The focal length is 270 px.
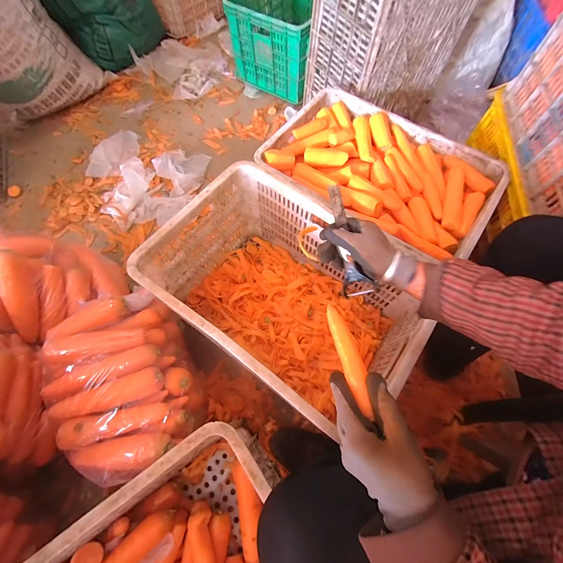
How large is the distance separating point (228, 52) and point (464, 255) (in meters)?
1.395

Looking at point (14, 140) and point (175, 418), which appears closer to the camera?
point (175, 418)

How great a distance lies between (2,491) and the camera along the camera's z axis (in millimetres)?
495

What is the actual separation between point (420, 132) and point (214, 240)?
592mm

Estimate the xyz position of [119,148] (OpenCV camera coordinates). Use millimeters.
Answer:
(-588, -483, 998)

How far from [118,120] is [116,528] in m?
1.287

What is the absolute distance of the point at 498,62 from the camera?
1.035m

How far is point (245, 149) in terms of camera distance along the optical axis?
39.88 inches

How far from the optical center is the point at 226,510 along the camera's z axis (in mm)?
582

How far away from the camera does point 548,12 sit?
902mm

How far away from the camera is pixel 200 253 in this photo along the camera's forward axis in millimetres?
699

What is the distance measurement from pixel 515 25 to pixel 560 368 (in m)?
1.332

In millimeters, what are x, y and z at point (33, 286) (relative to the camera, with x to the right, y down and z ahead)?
(-515, 11, 571)

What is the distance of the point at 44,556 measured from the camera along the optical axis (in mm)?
356

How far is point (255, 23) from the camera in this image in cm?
95.7

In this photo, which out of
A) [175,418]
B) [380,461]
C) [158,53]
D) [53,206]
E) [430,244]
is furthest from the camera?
[158,53]

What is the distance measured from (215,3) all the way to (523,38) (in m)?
1.355

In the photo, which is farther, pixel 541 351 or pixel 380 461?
pixel 541 351

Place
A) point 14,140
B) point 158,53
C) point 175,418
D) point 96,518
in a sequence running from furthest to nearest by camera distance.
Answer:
point 158,53, point 14,140, point 175,418, point 96,518

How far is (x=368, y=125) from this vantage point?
27.69 inches

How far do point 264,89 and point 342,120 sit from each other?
1.990ft

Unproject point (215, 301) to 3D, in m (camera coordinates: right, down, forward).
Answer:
(-0.176, 0.053, 0.732)
